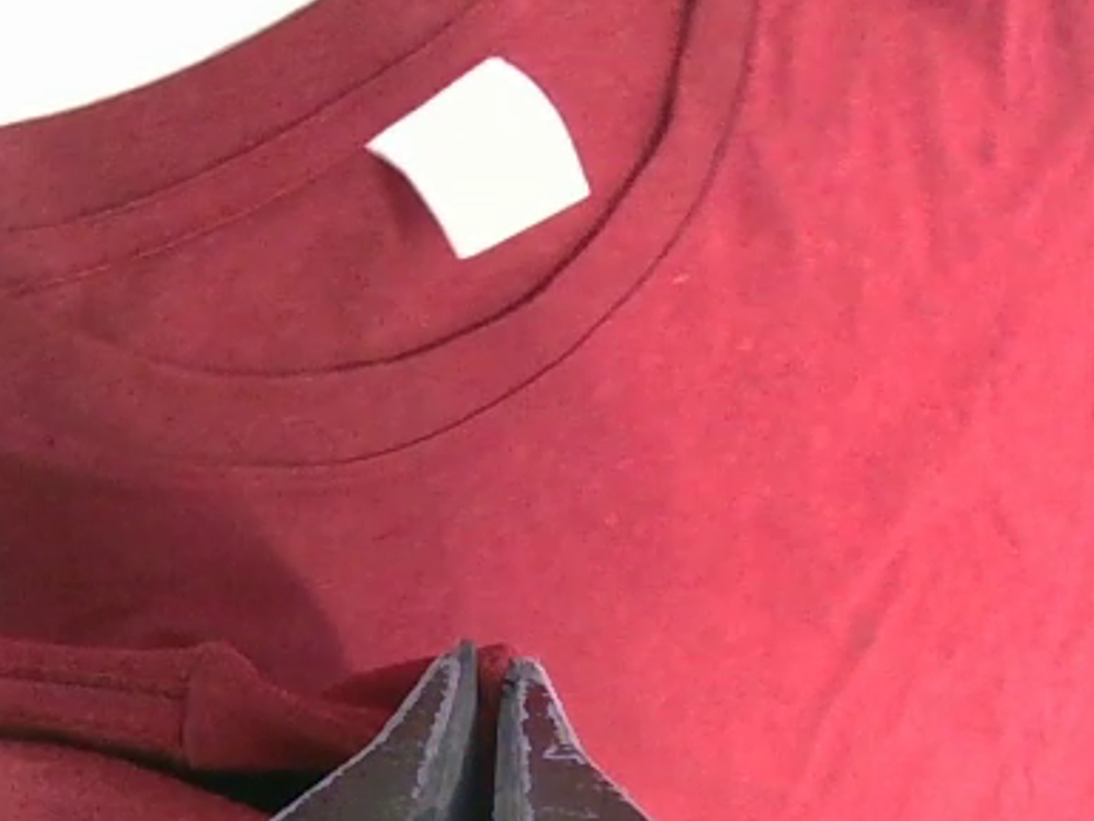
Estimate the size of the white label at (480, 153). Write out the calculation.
Real size ≈ 3.3 cm
Edge pixels: (439, 95), (531, 225)
Size in the image = √((531 − 439)² + (225 − 95)²) = 159 px
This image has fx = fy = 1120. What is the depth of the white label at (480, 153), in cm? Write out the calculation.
Depth = focal length × real size ÷ size in the image = 1120 × 3.3 ÷ 159 = 23.2 cm
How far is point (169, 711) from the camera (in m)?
0.180
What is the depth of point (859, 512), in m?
0.344
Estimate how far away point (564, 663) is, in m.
0.294
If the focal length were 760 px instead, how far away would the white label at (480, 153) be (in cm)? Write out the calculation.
Depth = focal length × real size ÷ size in the image = 760 × 3.3 ÷ 159 = 15.8 cm
